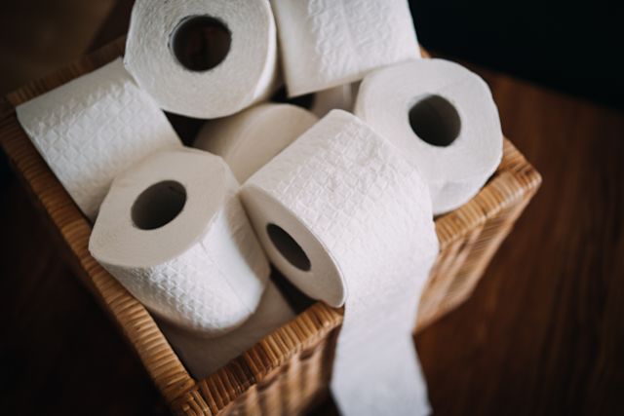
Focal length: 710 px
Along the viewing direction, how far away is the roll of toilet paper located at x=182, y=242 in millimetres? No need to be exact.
463 millimetres
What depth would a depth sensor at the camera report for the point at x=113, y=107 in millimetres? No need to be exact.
517 millimetres
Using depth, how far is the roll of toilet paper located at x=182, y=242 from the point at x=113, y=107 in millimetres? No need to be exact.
124 millimetres
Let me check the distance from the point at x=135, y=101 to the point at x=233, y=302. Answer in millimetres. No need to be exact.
163 millimetres
